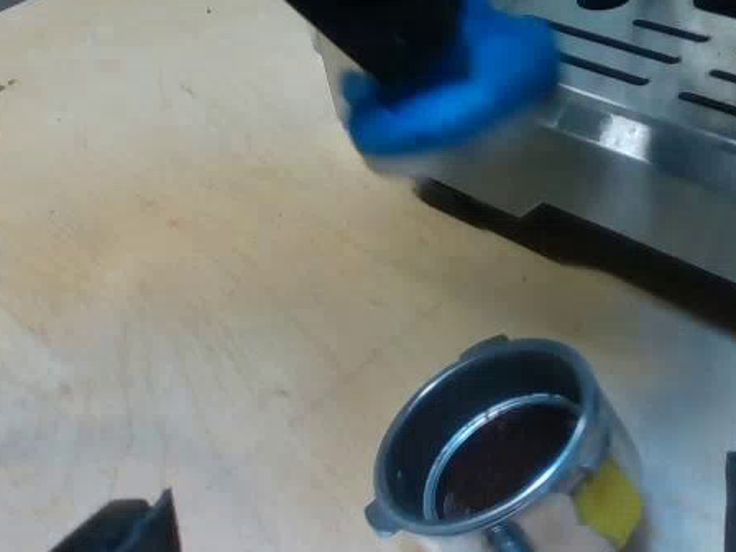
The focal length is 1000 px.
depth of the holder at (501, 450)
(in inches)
9.8 inches from the camera.
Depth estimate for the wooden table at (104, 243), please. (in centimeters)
Estimated at 40.3 centimeters.
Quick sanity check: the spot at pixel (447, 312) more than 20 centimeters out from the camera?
yes
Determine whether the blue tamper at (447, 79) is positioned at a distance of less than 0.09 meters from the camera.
no
